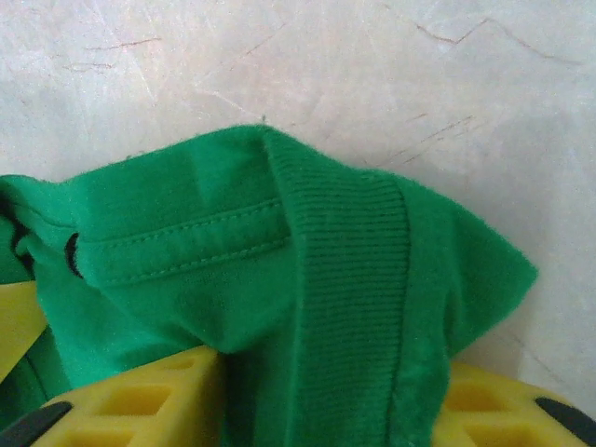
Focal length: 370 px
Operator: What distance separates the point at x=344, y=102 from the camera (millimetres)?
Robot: About 90 millimetres
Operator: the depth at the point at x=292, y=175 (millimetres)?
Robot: About 71 millimetres
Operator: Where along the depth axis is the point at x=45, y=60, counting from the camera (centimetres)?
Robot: About 16.3 centimetres
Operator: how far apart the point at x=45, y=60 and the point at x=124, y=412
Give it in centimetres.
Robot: About 16.5 centimetres
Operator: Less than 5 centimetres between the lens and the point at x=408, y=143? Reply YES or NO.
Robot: NO
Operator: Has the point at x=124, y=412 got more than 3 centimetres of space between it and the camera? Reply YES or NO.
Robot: YES
